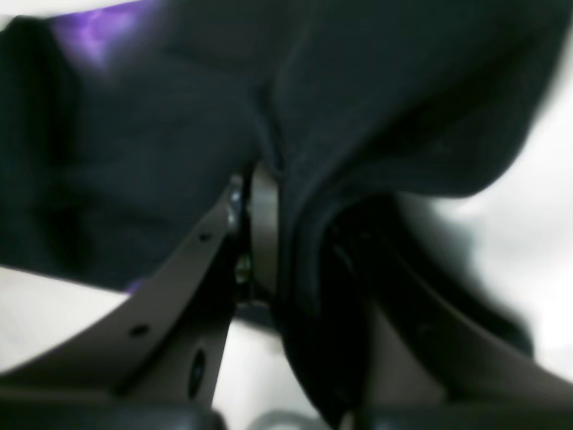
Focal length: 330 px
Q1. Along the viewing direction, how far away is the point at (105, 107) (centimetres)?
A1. About 18.7cm.

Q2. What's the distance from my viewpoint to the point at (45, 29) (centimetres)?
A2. About 19.5cm.

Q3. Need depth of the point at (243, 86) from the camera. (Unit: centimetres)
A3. About 15.7cm.

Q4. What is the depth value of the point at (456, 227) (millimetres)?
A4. About 138mm.

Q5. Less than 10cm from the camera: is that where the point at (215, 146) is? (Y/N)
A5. N.

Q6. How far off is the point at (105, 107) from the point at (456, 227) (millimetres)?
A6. About 194mm.

